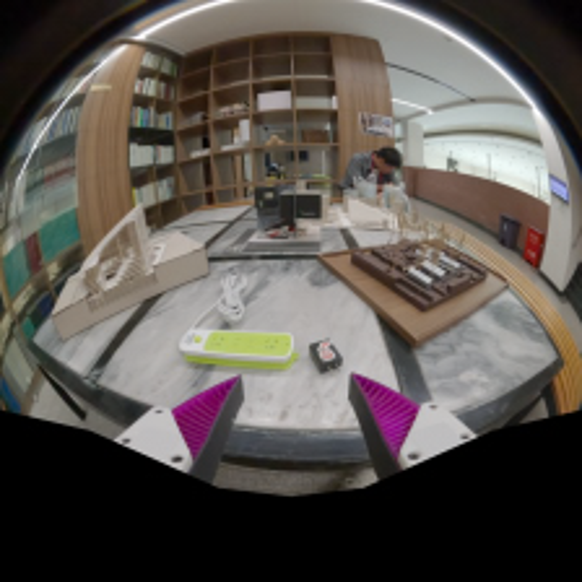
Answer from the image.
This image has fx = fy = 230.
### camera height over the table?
The camera is at 28.4 cm.

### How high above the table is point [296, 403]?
It's 0.0 cm up.

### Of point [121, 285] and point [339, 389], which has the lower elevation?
Point [339, 389] is lower.

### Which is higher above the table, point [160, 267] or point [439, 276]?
Point [160, 267] is higher.

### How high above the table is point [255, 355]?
Its height is 2.9 cm.

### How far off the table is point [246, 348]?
Its height is 3.0 cm.

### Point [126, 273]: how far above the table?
Its height is 9.3 cm.

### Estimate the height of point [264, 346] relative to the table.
Its height is 3.0 cm.

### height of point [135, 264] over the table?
It's 10.8 cm up.

